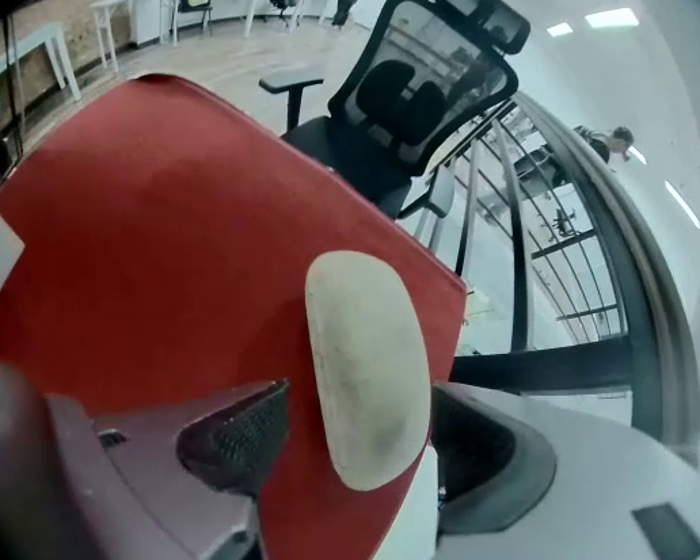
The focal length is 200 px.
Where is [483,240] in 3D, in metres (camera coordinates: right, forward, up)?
(1.304, 1.764, 0.395)

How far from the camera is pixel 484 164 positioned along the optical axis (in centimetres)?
135.4

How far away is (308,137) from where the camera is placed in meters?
0.70

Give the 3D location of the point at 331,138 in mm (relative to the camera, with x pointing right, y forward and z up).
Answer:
(-77, 726, 562)

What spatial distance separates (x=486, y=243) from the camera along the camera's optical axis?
5.813 ft

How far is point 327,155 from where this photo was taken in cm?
69.4

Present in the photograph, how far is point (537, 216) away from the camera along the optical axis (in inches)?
54.88

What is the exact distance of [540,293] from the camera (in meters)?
2.02

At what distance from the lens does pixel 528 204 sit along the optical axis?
1.37m

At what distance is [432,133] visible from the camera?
0.63m

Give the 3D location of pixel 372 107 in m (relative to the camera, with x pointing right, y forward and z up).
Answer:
(0.081, 0.665, 0.675)

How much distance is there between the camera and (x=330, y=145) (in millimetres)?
715
